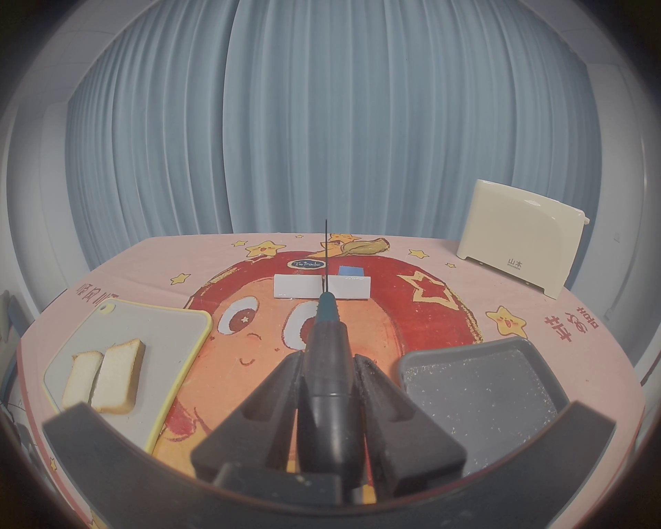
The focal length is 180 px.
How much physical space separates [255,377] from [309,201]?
83.1 cm

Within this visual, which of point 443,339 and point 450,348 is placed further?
point 443,339

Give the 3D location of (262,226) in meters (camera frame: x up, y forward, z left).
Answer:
(0.208, 0.930, 0.372)

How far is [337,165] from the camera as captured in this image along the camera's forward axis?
2.546ft

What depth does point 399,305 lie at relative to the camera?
0.650 feet

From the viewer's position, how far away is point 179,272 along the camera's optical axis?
0.848 feet

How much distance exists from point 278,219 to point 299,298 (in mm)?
797

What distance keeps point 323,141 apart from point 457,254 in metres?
0.74

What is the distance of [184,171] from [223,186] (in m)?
0.31

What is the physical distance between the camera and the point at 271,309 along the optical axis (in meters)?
0.19

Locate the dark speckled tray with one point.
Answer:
(481, 393)

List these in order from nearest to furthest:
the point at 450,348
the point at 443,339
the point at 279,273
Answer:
the point at 450,348, the point at 443,339, the point at 279,273

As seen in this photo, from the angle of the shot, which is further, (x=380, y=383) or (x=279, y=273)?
(x=279, y=273)

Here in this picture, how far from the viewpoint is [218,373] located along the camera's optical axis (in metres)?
0.12

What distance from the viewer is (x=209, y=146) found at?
70.0 centimetres

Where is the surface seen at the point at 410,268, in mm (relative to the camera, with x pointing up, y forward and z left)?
(-6, 277, -130)

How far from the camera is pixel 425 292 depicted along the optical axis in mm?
219

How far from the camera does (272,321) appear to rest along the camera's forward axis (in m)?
0.18
